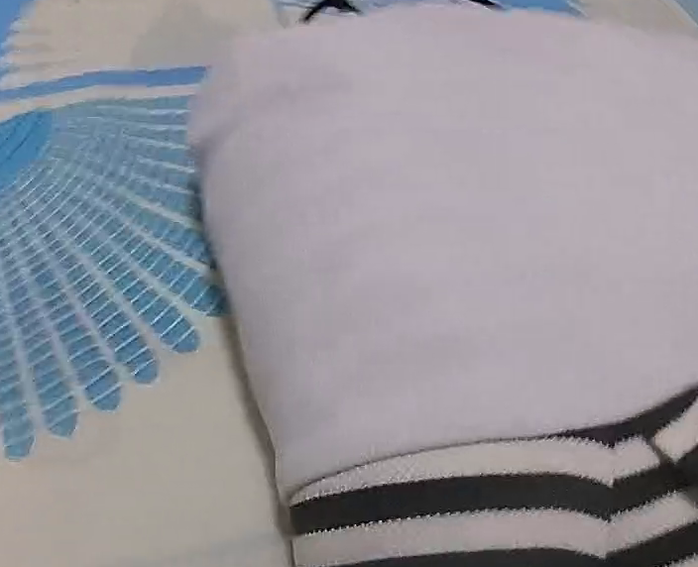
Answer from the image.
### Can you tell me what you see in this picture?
A pale piece of fabric with a striped, ribbed-looking band lies on a cream cloth printed with a blue fan-like pattern.

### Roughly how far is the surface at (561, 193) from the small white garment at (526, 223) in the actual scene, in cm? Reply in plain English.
The estimated distance from the small white garment at (526, 223) to the surface at (561, 193) is 1.6 centimeters.

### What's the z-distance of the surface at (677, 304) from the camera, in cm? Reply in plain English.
The camera is separated from the surface at (677, 304) by 16.8 centimeters.

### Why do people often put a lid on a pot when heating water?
A lid traps heat and steam, so the water boils sooner.

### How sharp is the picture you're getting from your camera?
It's rather soft and slightly blurry, with fine details smeared.

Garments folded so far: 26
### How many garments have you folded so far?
26 garments

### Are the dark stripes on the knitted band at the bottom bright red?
No, those stripes are black or very dark grey.

